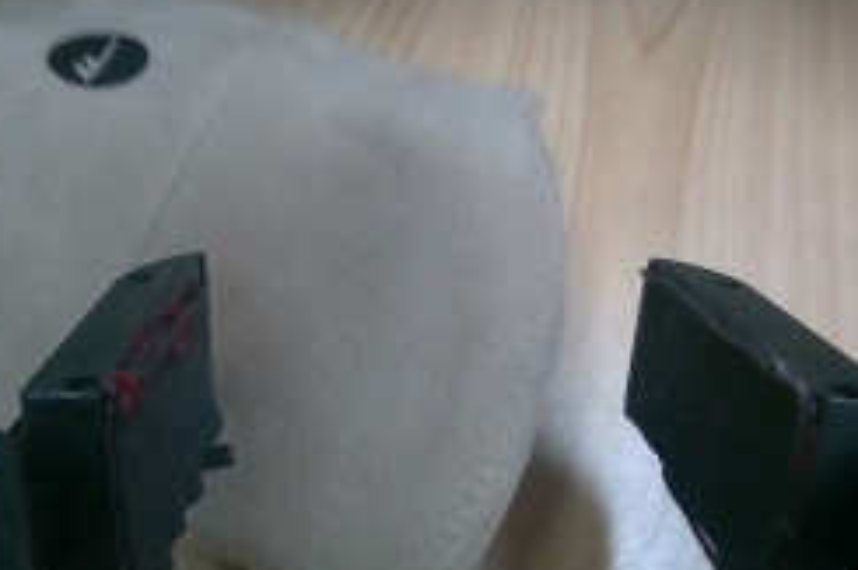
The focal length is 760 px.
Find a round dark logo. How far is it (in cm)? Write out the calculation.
Location: (99, 61)
Endpoints: (47, 59), (148, 59)
Span in pixels = 148 - 47 = 101 px
Actual span ~ 1.8 cm
Distance = focal length * actual span / span in pixels = 760 * 1.8 / 101 = 13.5 cm
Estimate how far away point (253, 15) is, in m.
0.160
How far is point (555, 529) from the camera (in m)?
0.108
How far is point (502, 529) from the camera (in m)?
0.104
